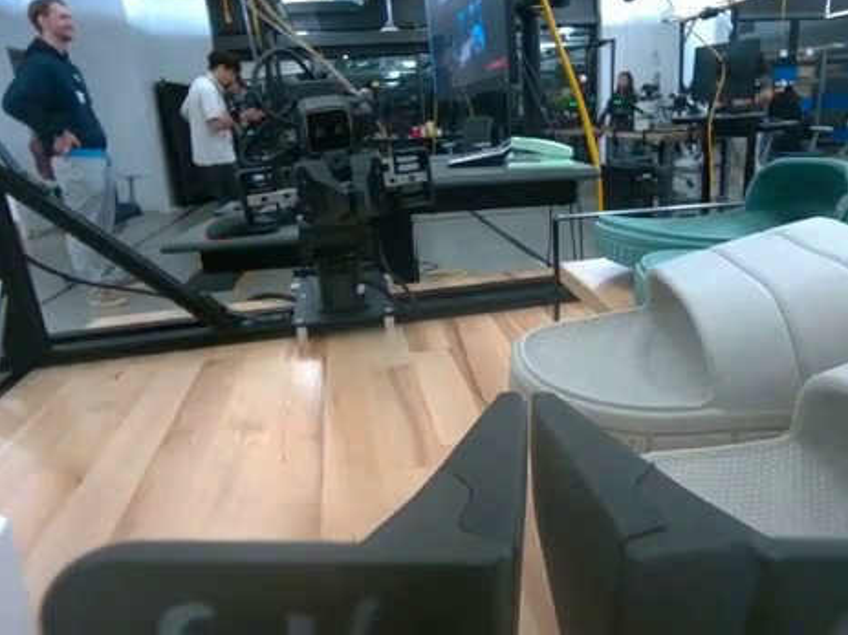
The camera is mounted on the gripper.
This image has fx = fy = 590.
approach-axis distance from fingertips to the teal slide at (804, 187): 29.4 cm
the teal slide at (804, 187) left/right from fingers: right 20.4 cm
